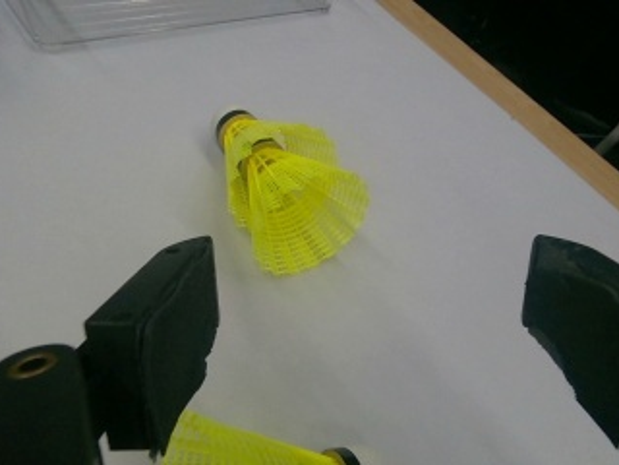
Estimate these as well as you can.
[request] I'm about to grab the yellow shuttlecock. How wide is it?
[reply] 6.3 cm
